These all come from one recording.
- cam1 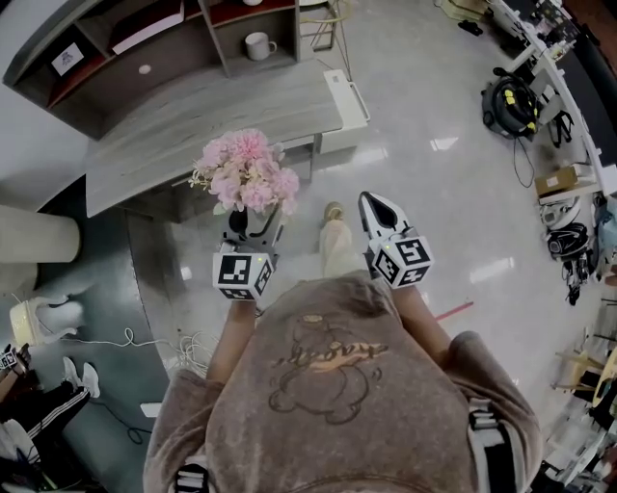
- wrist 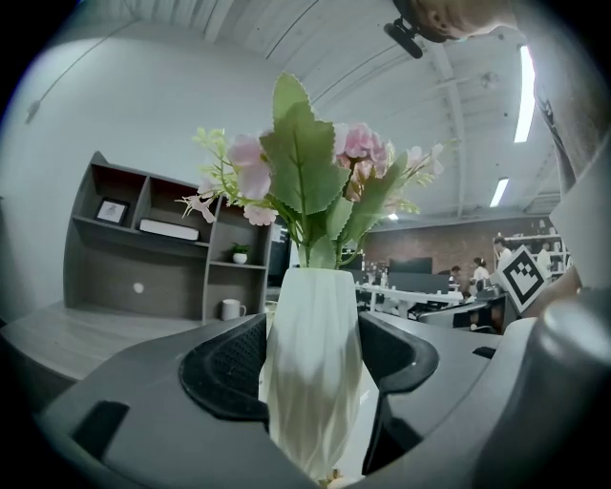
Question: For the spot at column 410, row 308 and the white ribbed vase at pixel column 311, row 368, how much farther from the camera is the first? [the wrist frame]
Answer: Roughly 195.1 centimetres

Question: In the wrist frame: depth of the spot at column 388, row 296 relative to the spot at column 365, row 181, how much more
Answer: Roughly 188.2 centimetres

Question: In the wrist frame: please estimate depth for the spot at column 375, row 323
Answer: Roughly 6.5 centimetres

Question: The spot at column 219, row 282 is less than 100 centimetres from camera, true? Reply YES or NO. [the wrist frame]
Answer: YES

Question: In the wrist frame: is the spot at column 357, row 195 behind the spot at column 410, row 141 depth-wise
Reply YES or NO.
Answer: NO

